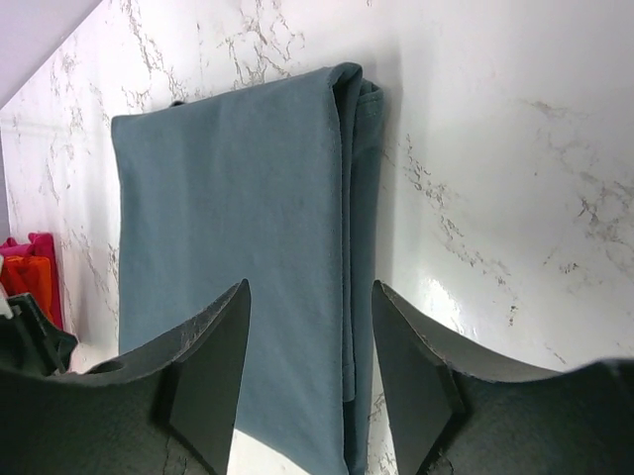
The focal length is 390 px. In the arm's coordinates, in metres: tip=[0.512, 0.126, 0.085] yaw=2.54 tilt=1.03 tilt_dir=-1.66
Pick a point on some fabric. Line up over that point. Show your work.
Fabric: pixel (250, 183)
Where the gripper would land: (394, 276)
Error right in the picture ~ -0.075 m
Error up in the picture ~ 0.051 m
Picture right, in the arm's axes = (cos(yaw), sin(yaw)) = (cos(2.54), sin(2.54)) = (-0.824, 0.566)
Picture up, in the arm's axes = (-sin(yaw), cos(yaw)) = (-0.566, -0.824)
Move = error right * picture right + error up * picture up = -0.075 * (-0.824, 0.566) + 0.051 * (-0.566, -0.824) = (0.033, -0.084) m
New position = tip + move = (0.512, 0.126) + (0.033, -0.084) = (0.545, 0.042) m
Length of the move = sqrt(0.033**2 + (-0.084)**2) = 0.090 m
Lined up already (within 0.02 m)? 0.090 >= 0.02, so no
